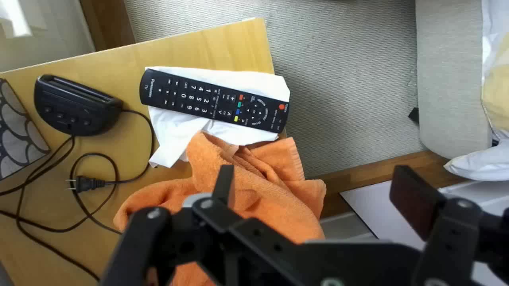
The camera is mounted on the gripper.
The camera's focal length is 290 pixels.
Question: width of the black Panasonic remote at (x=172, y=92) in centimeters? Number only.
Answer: 4.7

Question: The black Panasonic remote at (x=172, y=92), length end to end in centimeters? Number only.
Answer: 21.0

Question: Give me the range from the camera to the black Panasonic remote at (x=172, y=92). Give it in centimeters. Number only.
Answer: 40.0

